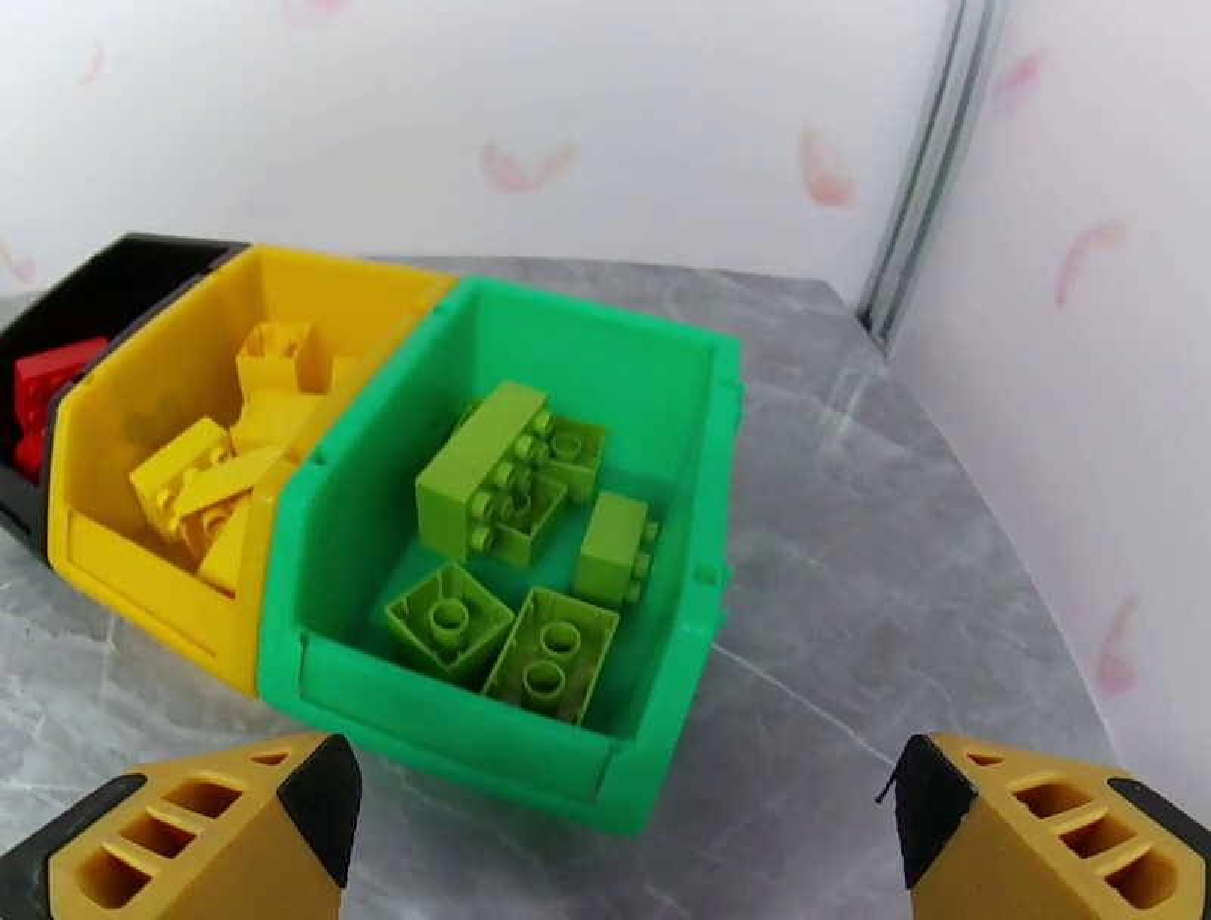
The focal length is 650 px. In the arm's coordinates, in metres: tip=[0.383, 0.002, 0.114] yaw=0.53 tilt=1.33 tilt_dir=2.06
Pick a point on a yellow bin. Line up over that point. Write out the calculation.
Yellow bin: pixel (146, 592)
Spot straight below the gripper: (572, 889)
Offset right in the image: about -0.152 m
Offset up in the image: about 0.059 m
Image right, in the arm's axes = (cos(yaw), sin(yaw)) = (cos(0.53), sin(0.53)) = (0.863, 0.506)
Image up, in the arm's axes = (-sin(yaw), cos(yaw)) = (-0.506, 0.863)
Move = offset right * image right + offset up * image up = -0.152 * (0.863, 0.506) + 0.059 * (-0.506, 0.863) = (-0.161, -0.026) m
Goal = tip + move = (0.383, 0.002) + (-0.161, -0.026) = (0.222, -0.024) m
Length of the move = sqrt((-0.161)^2 + (-0.026)^2) = 0.163 m
Lined up to begin with (within 0.02 m)? 0.163 >= 0.02, so no
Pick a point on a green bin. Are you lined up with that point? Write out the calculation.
Green bin: pixel (454, 727)
Spot straight below the gripper: (572, 889)
Offset right in the image: about -0.037 m
Offset up in the image: about 0.036 m
Image right, in the arm's axes = (cos(yaw), sin(yaw)) = (cos(0.53), sin(0.53)) = (0.863, 0.506)
Image up, in the arm's axes = (-sin(yaw), cos(yaw)) = (-0.506, 0.863)
Move = offset right * image right + offset up * image up = -0.037 * (0.863, 0.506) + 0.036 * (-0.506, 0.863) = (-0.050, 0.012) m
Goal = tip + move = (0.383, 0.002) + (-0.050, 0.012) = (0.333, 0.014) m
Length of the move = sqrt((-0.050)^2 + 0.012^2) = 0.051 m
Lined up (within 0.02 m)? 0.051 >= 0.02, so no
